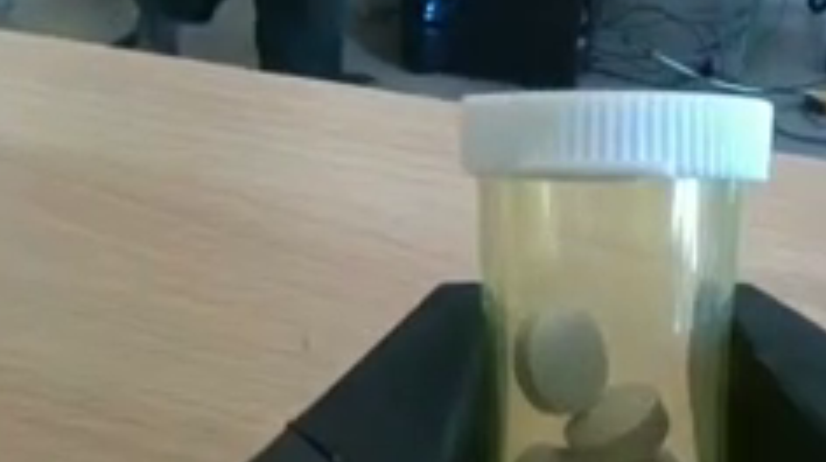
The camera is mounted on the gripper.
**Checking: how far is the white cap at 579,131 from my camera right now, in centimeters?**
9.6 cm

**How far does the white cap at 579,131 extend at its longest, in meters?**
0.028 m

